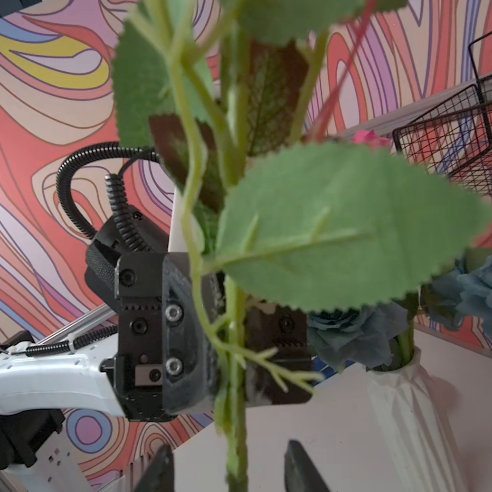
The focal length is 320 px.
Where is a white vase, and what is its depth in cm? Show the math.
Position in the image: (413, 421)
Endpoints: (389, 452), (451, 430)
Span in pixels = √((451 − 389)² + (452 − 430)²) = 66 px
Actual span ≈ 8.1 cm
Depth = focal length × actual span / span in pixels = 320 × 8.1 / 66 = 39.3 cm
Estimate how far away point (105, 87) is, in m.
0.680
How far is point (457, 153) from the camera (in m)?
0.524
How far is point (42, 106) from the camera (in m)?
0.651
